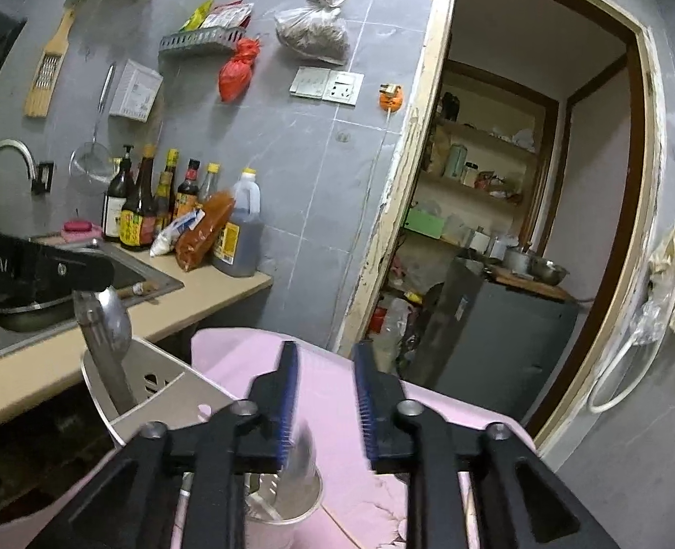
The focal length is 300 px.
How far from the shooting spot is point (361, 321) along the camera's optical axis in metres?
0.744

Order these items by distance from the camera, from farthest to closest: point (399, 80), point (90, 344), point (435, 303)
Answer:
point (435, 303) > point (399, 80) > point (90, 344)

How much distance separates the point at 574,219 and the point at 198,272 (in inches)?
63.95

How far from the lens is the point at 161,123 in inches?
29.83

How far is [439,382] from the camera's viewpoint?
1.081 m

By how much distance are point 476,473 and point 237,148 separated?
0.819 metres

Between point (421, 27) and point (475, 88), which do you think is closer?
point (421, 27)

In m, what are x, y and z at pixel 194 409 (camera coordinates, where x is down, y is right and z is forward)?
(0.100, -0.104, 0.187)

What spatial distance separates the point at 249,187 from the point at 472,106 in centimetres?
179.8

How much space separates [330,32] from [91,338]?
71.2cm

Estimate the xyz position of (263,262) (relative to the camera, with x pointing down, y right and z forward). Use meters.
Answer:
(-0.031, -0.191, 0.761)

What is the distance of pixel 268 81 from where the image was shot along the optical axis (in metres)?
0.657

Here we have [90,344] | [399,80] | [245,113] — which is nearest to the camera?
[90,344]

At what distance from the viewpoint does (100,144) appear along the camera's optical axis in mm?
578

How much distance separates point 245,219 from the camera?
0.649 metres

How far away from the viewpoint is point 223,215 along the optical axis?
639 mm

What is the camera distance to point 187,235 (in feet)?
2.092

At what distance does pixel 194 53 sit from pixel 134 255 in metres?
0.623

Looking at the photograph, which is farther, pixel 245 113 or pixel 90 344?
pixel 245 113

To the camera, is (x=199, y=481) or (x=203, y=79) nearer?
(x=199, y=481)

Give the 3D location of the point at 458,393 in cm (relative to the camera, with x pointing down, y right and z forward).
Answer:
(47.4, 49.1, 107.3)

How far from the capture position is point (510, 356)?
0.994 meters

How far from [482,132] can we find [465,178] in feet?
1.110
